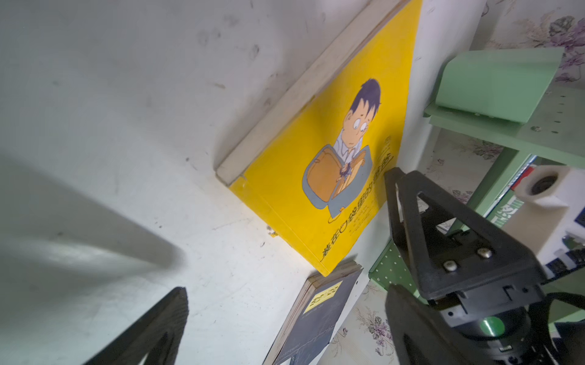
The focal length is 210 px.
<question>Assuming they are the same real size, which would fill less of this camera's frame, the yellow label at (313, 303) or the yellow book at (311, 185)?</question>
<answer>the yellow label</answer>
<question>If the yellow book at (311, 185) were picked up and set down right beside the yellow label at (313, 303), would it have moved mostly toward the camera or away from the camera?</question>
<answer>away from the camera</answer>
